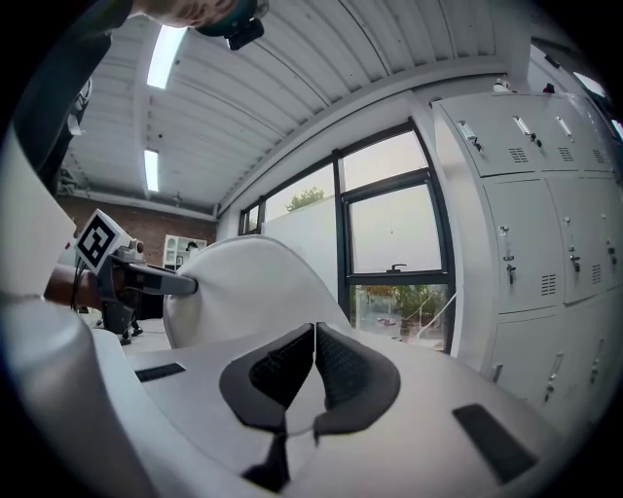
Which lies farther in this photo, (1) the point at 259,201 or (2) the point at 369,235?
(1) the point at 259,201

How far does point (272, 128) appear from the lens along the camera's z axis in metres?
1.666

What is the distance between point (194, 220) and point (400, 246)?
15.672 ft

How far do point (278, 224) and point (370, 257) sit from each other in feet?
5.434

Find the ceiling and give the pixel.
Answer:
[292,88]

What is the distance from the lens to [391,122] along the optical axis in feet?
3.966

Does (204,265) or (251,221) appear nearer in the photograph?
(204,265)

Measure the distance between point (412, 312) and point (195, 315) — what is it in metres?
1.449

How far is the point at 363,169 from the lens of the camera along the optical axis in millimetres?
1529

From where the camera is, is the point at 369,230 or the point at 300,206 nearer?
the point at 369,230

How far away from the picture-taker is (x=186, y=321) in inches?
6.66

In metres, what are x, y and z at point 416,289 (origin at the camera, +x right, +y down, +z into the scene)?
(0.885, 0.341, 1.082)

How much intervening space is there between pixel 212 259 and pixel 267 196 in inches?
117.72

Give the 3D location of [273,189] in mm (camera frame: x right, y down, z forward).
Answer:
(-773, -1181, 2693)

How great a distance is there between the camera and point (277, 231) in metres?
2.447

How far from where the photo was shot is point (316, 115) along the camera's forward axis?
1464 millimetres

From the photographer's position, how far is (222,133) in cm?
159.8

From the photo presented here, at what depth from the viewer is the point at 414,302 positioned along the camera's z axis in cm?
108.0
